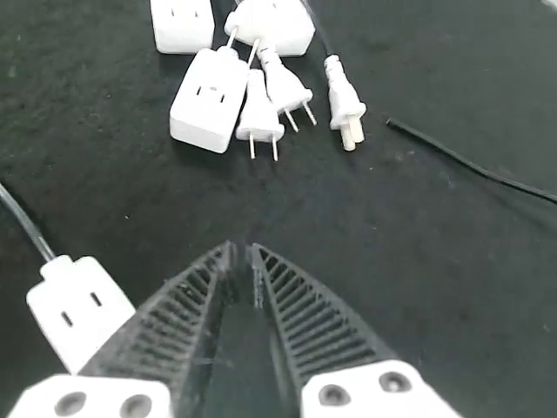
measured depth of the flat socket block at pixel 204,105 (centimetres) ... 19.1
depth to the surface at 247,172 (centimetres) ... 20.6
the surface at 14,228 distance from the flat socket block at pixel 204,105 (centimetres) ... 10.0
the surface at 320,127 distance to camera (centimetres) ... 22.6
the surface at 418,207 camera range (centimetres) ... 22.4
